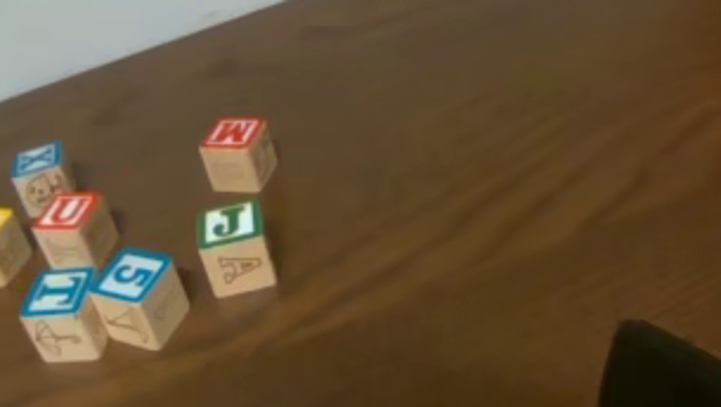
Question: How far back from the lens is the surface at (698,256), in cm?
Answer: 33.7

Question: How far do you reckon the surface at (251,131) is from the surface at (525,3), in cm?
Answer: 23.2

Question: am i right that the surface at (601,289) is further from camera than the surface at (653,164)
Answer: No.

Question: Which of the surface at (525,3) or the surface at (592,341) is the shorter distance from the camera?
Answer: surface at (592,341)

Question: depth of the surface at (76,105)
Report lengths in cm.
Answer: 53.9

Question: Where along the depth axis is the surface at (251,131), counting from the camera, in cm?
Answer: 41.0

